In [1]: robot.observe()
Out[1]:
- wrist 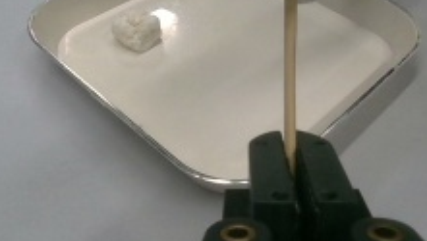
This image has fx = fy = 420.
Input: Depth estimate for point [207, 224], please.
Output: About 151 millimetres.
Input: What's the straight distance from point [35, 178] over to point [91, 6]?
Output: Straight line: 104 millimetres.
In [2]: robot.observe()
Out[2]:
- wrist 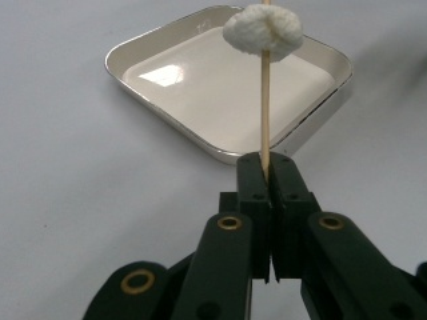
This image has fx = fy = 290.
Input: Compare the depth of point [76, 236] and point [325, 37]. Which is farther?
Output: Point [325, 37] is further away.
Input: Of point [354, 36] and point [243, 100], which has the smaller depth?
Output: Point [243, 100] is closer to the camera.
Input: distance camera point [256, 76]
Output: About 235 millimetres.
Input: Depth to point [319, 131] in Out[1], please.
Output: 178 millimetres, roughly.
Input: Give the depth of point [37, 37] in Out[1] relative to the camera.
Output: The depth is 201 millimetres.
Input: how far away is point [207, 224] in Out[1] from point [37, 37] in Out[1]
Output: roughly 120 millimetres
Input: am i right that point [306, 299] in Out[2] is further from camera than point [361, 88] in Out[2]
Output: nope
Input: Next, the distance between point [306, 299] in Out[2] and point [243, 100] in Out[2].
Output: That's roughly 164 millimetres.
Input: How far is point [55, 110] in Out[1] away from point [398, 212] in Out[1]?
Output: Around 150 millimetres.
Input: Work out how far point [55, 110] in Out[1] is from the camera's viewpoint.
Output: Point [55, 110] in Out[1] sits about 191 millimetres away.
